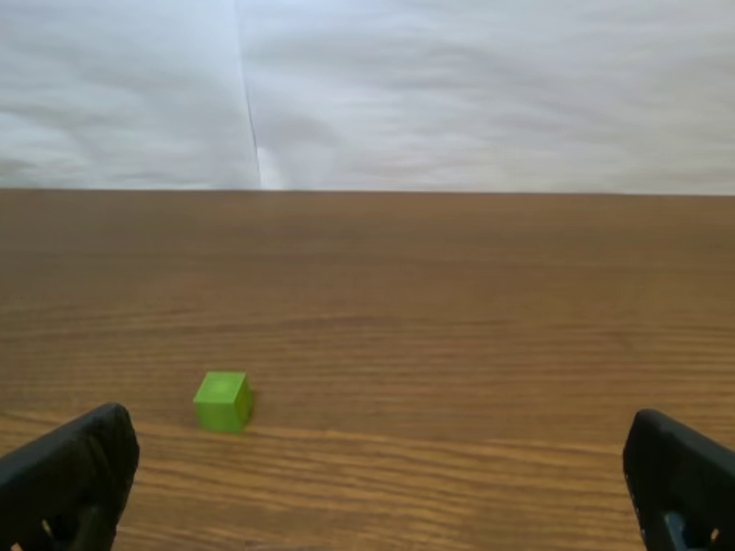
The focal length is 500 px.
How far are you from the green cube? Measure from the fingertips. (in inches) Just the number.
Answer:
9.3
